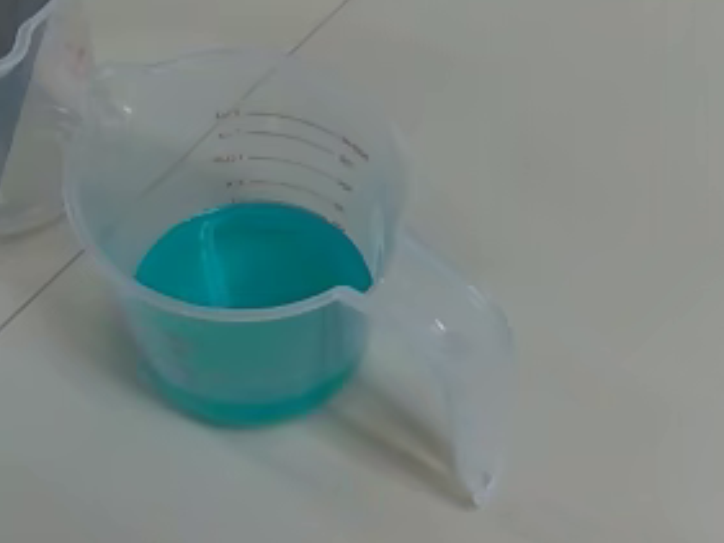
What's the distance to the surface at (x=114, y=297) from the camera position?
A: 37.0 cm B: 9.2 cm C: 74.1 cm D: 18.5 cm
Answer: A
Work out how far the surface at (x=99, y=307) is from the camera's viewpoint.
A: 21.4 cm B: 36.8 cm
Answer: B
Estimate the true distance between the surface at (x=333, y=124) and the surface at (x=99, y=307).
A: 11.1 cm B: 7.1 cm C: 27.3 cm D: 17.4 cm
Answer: A
